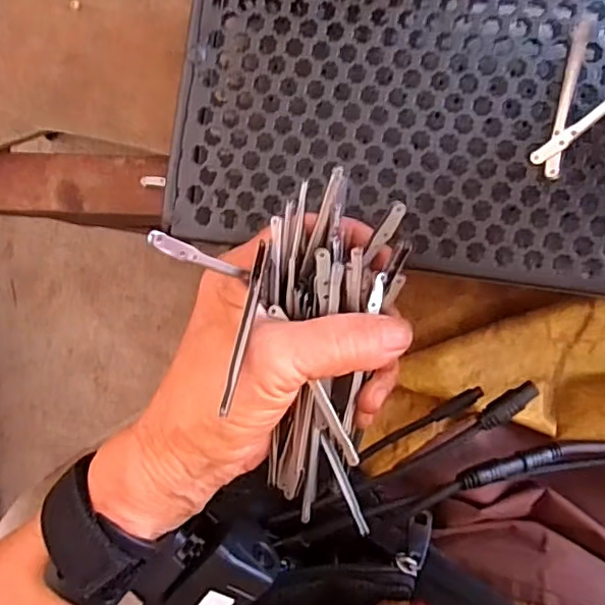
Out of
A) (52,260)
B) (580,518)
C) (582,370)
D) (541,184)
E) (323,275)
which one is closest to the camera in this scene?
(323,275)

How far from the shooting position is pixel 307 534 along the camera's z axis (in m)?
0.30

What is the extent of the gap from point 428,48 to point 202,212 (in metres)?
0.12

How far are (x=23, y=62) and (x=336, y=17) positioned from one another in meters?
0.21

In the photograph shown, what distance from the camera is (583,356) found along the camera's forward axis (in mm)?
376

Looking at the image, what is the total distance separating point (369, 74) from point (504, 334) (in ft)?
0.60

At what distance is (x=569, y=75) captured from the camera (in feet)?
0.78

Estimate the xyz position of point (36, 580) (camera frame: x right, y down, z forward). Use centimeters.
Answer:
(-10.1, 10.4, 22.7)

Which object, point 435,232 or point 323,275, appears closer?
point 323,275

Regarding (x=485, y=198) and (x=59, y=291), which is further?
(x=59, y=291)

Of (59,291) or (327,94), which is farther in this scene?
(59,291)

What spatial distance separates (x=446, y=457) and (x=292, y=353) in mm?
176

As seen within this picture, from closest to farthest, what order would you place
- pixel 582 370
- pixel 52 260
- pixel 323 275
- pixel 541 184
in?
pixel 323 275 < pixel 541 184 < pixel 582 370 < pixel 52 260

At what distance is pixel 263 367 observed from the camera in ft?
0.67

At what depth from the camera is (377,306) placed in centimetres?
22.6

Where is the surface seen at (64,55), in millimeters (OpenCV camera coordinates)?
(-145, -151, 341)

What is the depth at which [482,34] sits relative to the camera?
0.798ft

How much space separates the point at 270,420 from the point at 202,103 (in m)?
0.14

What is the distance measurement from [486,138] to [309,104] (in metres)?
0.08

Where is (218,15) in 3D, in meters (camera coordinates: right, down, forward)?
(-0.038, -0.129, 0.252)

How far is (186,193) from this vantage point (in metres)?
0.26

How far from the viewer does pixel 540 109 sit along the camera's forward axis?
0.793 ft

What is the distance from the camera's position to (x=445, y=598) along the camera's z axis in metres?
0.31
